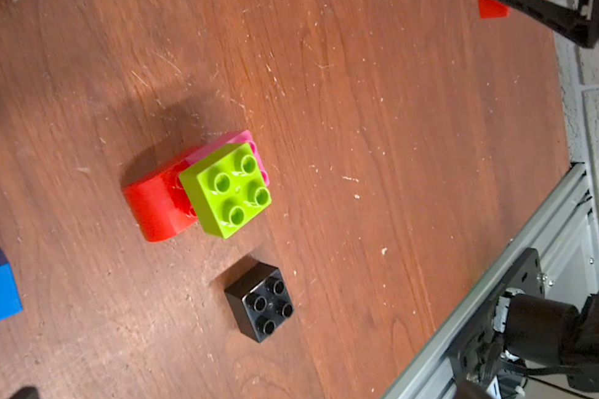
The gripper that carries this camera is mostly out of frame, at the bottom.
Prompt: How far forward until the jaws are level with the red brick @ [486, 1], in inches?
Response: 12 in

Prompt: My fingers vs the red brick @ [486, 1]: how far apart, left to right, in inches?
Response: right by 8 in

